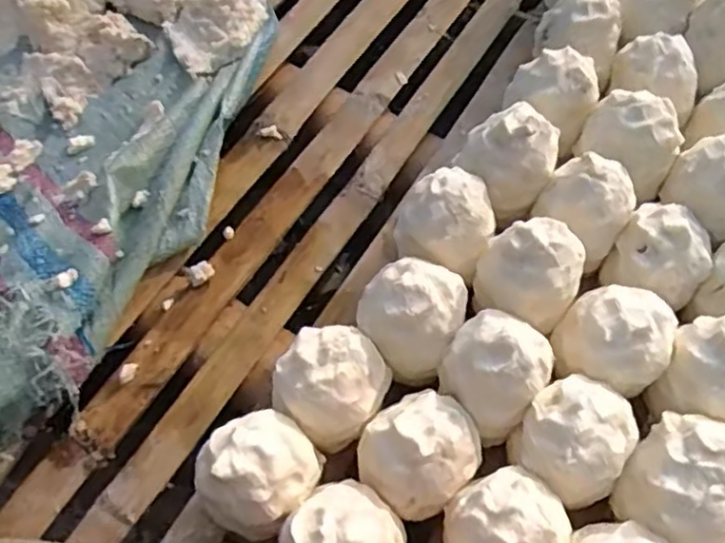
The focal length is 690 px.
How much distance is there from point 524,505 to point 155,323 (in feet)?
1.24

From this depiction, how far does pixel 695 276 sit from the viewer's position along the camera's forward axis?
52.2 centimetres

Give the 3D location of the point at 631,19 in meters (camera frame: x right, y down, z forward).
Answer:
(0.271, -0.254, 0.647)

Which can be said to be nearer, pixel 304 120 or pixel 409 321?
pixel 409 321

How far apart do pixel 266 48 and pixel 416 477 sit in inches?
19.46

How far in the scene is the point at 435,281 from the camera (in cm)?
52.7

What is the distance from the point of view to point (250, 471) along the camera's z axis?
1.590 ft

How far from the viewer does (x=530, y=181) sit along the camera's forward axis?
566 mm

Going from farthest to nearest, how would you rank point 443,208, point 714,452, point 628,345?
point 443,208 → point 628,345 → point 714,452

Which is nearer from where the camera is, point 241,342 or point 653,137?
point 653,137

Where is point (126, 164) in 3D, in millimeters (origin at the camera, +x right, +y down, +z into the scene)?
(-222, -105, 688)

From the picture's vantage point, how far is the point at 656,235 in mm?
519

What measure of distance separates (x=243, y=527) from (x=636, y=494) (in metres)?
0.28

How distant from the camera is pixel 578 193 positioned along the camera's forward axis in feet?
1.76

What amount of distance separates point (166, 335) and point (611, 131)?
17.19 inches

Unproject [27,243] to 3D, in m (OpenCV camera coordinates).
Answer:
(-0.302, -0.028, 0.674)

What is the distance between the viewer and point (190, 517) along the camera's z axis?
58.8 cm

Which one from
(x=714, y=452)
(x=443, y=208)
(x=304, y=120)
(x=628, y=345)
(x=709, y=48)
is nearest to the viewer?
(x=714, y=452)

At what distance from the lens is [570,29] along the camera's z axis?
2.036 feet

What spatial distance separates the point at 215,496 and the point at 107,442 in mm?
179

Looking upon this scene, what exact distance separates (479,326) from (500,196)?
0.13m

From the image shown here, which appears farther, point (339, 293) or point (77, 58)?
point (77, 58)

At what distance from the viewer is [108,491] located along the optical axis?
2.013 ft
